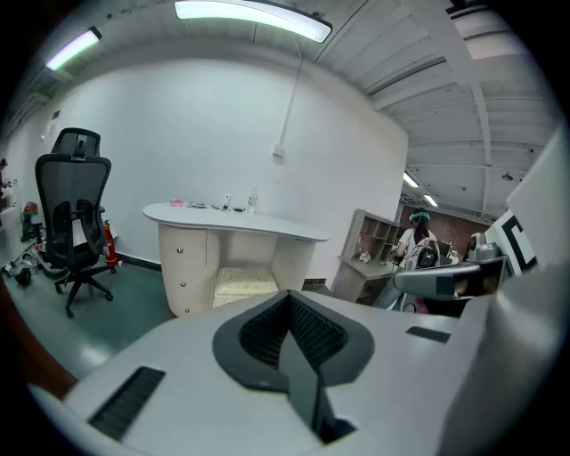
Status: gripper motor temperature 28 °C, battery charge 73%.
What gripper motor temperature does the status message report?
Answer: The reported gripper motor temperature is 28 °C.
Depth check: is point [230, 206] in front of point [376, 159] from the camera's point of view? Yes or no?
Answer: Yes.
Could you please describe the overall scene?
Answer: This is a wide-angle view of a room with white walls, a green floor and a white ceiling fitted with bright light panels. A curved white desk holding a few small items stands against the wall, with a black mesh office chair and a red fire extinguisher to its left. On the right, a person wearing a backpack and a teal head covering stands near a shelved desk, while a pale device with a dark, open recess fills the foreground.
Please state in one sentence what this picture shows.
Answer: The picture shows a fisheye view of an indoor workspace with a curved white desk against a white wall, a black office chair on the left, and part of a pale device in the foreground.
Check which of point [343, 154] and the stool located at [243, 280] is farther from the camera.
Answer: Point [343, 154], I'd say.
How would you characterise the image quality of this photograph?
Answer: The image is evenly lit by overhead lights, with strong fisheye distortion, dark corners and a somewhat soft focus.
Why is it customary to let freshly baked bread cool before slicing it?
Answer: Cooling allows the crumb to set, so that the bread slices cleanly and does not become gummy.
